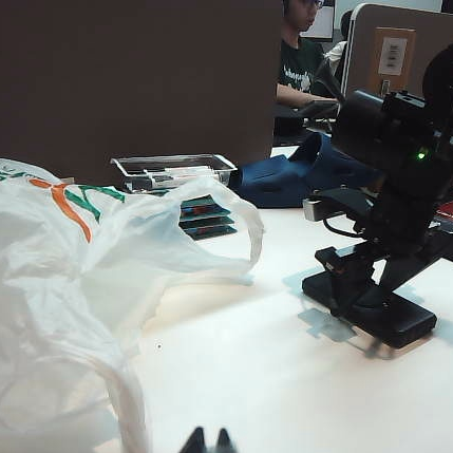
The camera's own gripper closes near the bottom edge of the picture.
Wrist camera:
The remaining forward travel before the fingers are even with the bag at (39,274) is 20 cm.
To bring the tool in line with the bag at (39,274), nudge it left.
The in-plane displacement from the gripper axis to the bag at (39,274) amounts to 13 cm to the left and 8 cm down.
